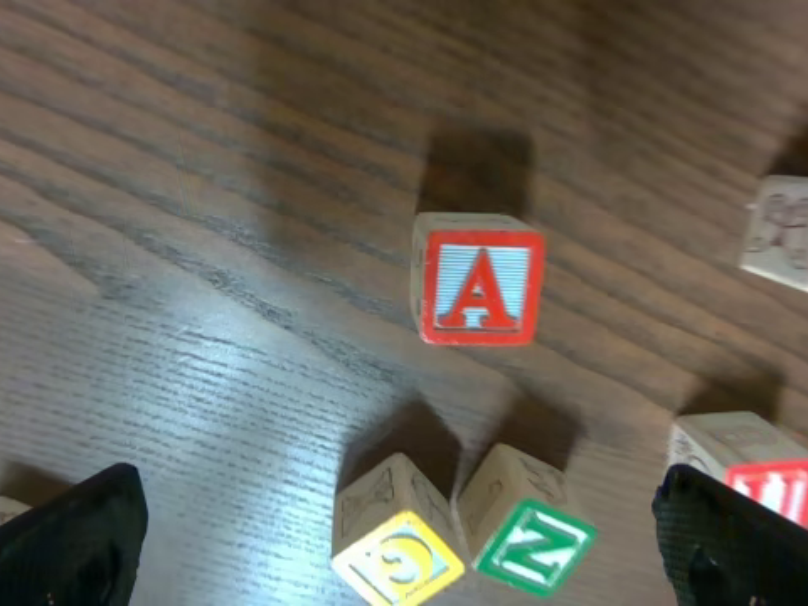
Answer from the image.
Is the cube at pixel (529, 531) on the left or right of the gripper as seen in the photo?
Hmm, right.
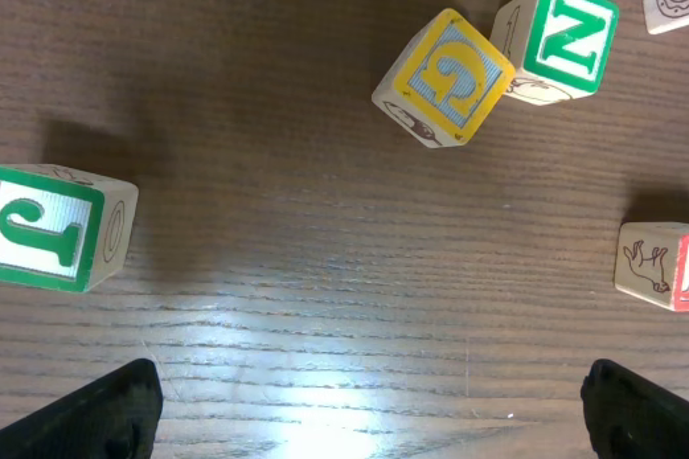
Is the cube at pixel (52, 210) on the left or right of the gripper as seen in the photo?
Hmm, left.
